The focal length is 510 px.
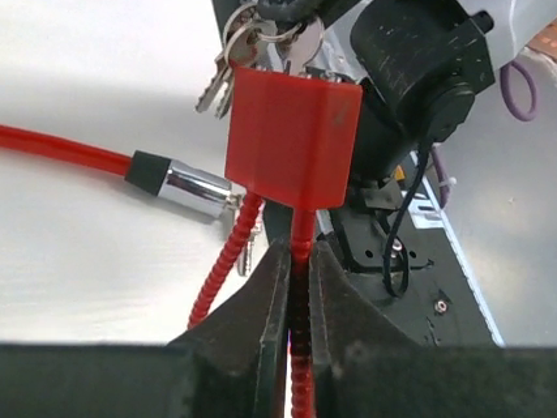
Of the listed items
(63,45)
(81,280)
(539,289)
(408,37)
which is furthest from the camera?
(539,289)

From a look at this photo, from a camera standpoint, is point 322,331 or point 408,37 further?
point 408,37

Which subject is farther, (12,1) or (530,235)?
(530,235)

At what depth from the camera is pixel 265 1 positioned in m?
0.12

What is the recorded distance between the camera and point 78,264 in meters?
0.27

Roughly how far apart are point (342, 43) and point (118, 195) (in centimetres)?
30.8

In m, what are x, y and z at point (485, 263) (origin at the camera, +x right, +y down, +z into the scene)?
(0.172, 0.045, 0.413)

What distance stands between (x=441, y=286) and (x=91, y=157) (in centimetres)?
25.3

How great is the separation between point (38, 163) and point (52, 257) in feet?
0.20

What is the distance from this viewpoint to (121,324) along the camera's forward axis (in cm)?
26.3

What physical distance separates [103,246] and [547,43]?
0.76 meters

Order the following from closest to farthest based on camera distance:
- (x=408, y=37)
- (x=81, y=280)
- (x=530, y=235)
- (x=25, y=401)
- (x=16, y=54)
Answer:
(x=25, y=401), (x=81, y=280), (x=408, y=37), (x=16, y=54), (x=530, y=235)

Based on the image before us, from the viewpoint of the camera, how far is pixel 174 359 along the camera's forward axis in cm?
3.5

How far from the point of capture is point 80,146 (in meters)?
0.30

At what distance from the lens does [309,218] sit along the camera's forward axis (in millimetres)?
123

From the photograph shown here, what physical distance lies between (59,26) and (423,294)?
31.9 cm

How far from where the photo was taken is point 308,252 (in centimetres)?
12.7

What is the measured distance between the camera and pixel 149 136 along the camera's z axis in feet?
1.11

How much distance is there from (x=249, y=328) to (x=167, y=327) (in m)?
0.20

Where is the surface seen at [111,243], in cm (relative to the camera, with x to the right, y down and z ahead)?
(-9.1, 1.9, 28.5)

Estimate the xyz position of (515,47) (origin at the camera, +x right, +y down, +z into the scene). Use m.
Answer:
(0.141, -0.096, 0.289)

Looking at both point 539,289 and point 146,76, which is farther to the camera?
point 539,289

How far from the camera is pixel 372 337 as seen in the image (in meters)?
0.08
